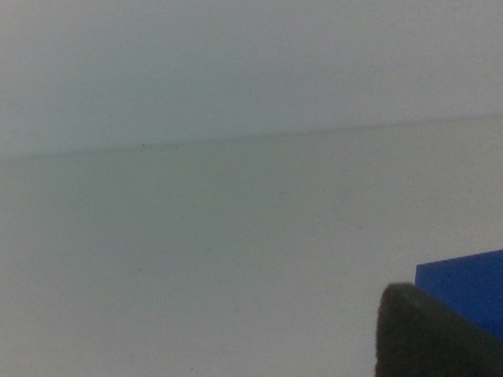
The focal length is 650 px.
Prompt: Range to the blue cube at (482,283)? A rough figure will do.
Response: 33cm

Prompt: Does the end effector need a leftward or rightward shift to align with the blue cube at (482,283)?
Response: Right

